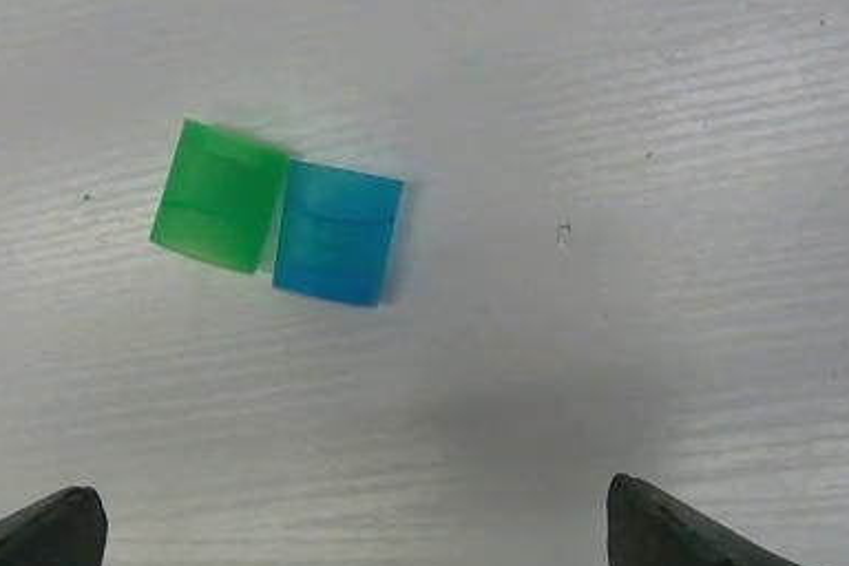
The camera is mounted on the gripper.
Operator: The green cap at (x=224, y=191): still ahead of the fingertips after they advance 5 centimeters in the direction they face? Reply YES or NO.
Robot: YES
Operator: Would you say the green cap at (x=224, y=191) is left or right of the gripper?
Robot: left
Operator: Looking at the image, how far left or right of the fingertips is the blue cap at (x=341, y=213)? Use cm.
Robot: left 0.4 centimeters
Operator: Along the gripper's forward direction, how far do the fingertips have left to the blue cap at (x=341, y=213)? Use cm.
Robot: approx. 7.9 centimeters
